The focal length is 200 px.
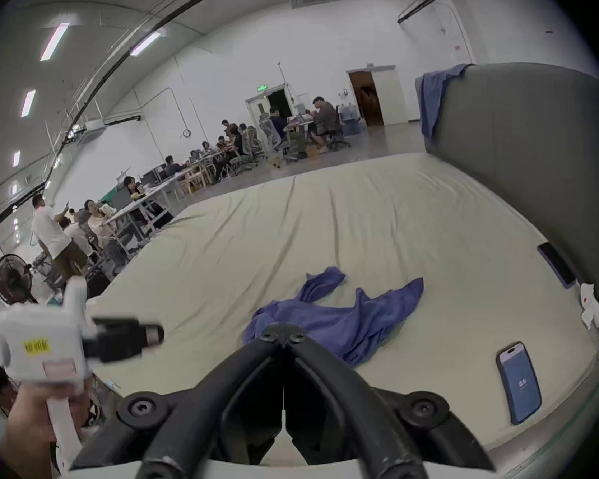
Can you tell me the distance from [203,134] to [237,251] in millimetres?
7389

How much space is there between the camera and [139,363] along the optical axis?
385mm

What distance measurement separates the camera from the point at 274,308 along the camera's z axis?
17.93 inches

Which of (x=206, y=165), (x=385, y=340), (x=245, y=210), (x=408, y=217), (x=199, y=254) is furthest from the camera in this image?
(x=206, y=165)

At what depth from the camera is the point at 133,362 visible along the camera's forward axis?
391 millimetres

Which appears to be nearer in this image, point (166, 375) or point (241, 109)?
point (166, 375)

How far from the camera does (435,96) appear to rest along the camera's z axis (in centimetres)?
65.9

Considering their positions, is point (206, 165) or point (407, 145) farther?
point (206, 165)

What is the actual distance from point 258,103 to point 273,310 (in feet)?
23.246

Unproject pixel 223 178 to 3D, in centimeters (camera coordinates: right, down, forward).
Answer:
(-200.7, -162.0, 501.8)

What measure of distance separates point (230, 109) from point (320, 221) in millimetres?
7065

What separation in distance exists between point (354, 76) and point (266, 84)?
289.7 centimetres

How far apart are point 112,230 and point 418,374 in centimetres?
315.2

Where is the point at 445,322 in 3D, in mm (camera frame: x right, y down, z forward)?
(289, 160, 314)

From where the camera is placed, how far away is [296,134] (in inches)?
155.73

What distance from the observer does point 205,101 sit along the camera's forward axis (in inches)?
217.86

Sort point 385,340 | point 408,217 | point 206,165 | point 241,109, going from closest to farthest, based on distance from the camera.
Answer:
point 385,340, point 408,217, point 206,165, point 241,109

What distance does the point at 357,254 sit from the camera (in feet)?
1.814

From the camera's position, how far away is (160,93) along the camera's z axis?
16.880 feet

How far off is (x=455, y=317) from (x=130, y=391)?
0.795 metres

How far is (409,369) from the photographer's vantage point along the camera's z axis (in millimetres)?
273

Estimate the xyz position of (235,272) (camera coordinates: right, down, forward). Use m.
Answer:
(-0.204, 0.107, 0.630)

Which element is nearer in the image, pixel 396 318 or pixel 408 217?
pixel 396 318
